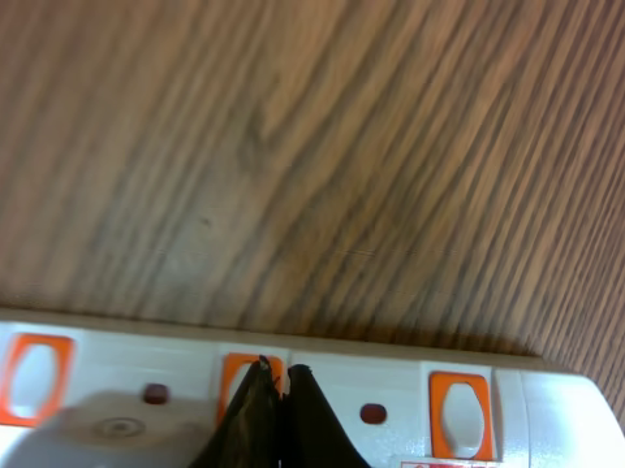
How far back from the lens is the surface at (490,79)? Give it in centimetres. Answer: 13.8 cm
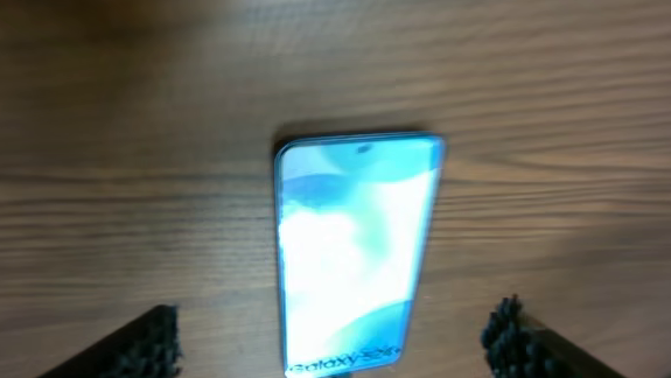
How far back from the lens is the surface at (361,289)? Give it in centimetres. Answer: 20.6 cm
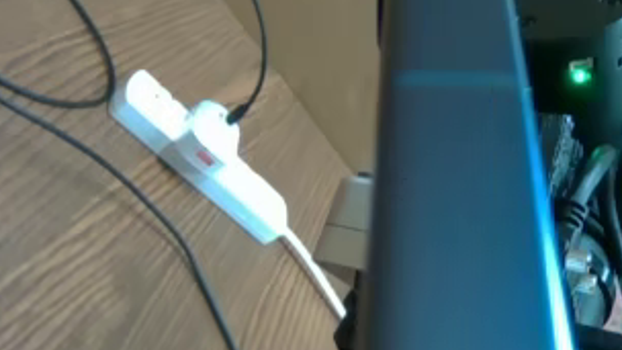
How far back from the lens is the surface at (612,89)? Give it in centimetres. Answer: 20.7 cm
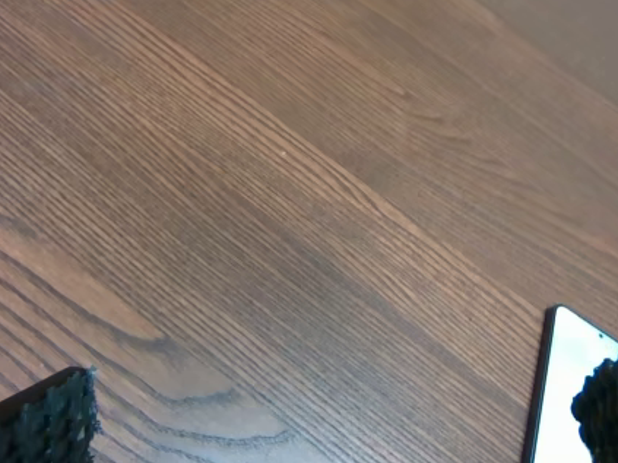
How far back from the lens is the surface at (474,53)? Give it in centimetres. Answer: 47.9 cm
